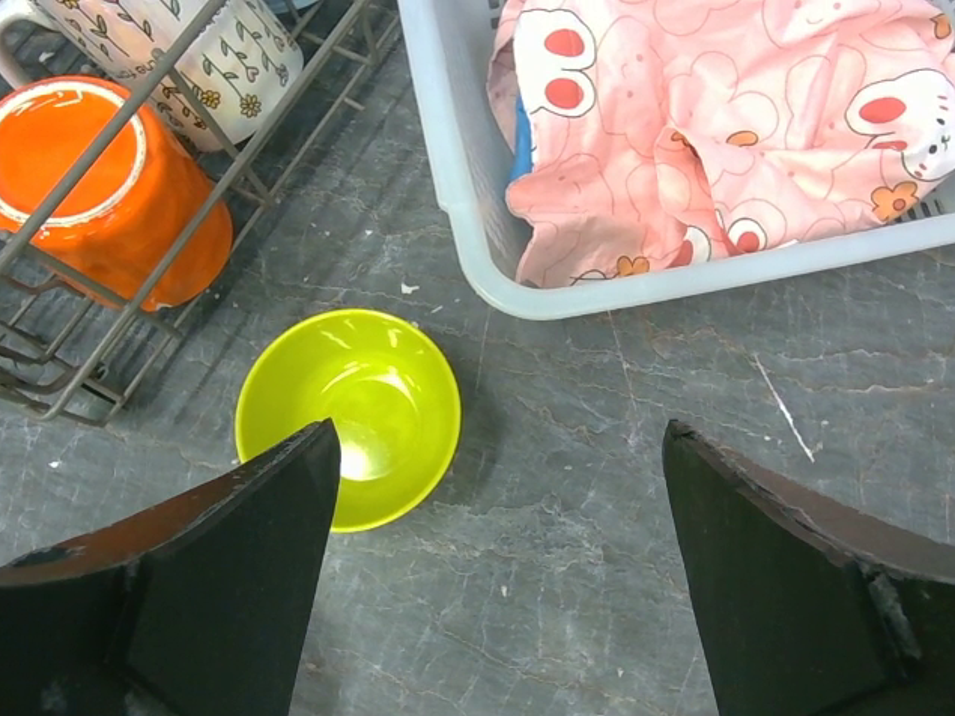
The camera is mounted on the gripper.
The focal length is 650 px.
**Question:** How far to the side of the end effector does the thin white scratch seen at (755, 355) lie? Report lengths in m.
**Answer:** right: 0.15 metres

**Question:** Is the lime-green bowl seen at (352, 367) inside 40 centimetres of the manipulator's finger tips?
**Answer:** yes

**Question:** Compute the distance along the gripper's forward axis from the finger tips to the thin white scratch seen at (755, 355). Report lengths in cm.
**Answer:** 16 centimetres

